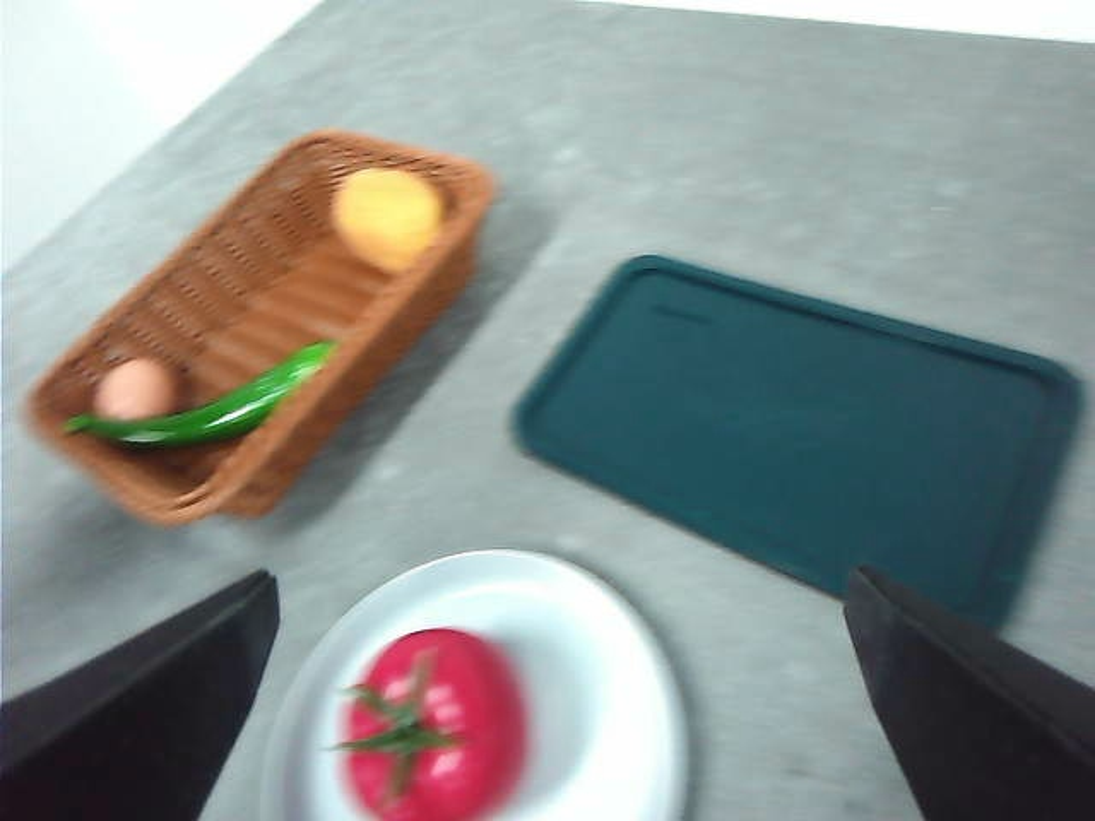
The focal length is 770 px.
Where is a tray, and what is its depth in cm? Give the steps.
Position in the image: (803, 428)
Edges: (543, 373), (1049, 506)
Apparent size = sqrt((1049 - 543)^2 + (506 - 373)^2) = 523 px
Actual size ≈ 26.4 cm
Distance = focal length * actual size / apparent size = 770 * 26.4 / 523 = 38.9 cm
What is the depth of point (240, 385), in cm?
51.7
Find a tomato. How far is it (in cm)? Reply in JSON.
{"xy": [428, 720], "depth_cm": 30.2}
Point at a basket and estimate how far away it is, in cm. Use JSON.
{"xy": [257, 291], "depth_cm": 56.4}
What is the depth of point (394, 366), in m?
0.504
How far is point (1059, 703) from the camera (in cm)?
8.0
